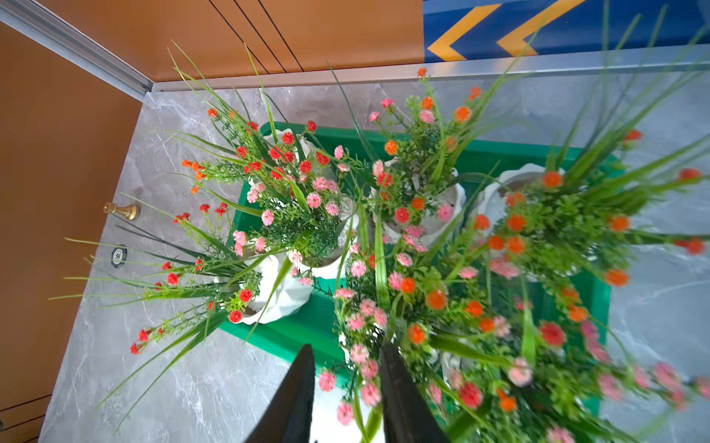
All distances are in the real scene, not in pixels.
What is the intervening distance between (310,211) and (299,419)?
147 mm

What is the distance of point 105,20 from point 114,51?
9.1 centimetres

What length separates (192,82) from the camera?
0.505m

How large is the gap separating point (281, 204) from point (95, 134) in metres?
0.585

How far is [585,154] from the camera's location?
137mm

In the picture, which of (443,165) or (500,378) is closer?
(500,378)

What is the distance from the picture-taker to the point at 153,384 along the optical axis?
38.9 cm

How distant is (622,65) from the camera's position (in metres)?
0.274

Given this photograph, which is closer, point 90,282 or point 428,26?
point 428,26

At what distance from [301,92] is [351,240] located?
0.302 metres

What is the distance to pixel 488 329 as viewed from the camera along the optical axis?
0.140 metres

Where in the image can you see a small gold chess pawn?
(121, 209)

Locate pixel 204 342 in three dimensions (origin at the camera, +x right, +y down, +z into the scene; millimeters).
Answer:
(-215, 176, 373)

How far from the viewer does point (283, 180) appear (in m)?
0.202

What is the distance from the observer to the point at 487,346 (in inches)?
5.69

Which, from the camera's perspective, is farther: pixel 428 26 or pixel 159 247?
pixel 159 247

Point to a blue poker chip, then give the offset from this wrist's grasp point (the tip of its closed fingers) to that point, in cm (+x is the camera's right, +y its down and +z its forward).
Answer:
[119,256], offset (-43.0, 1.8, 37.2)

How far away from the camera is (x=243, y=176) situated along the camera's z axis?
24.9cm

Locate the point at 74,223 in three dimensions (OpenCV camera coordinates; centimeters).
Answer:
(-55.4, 1.2, 50.2)
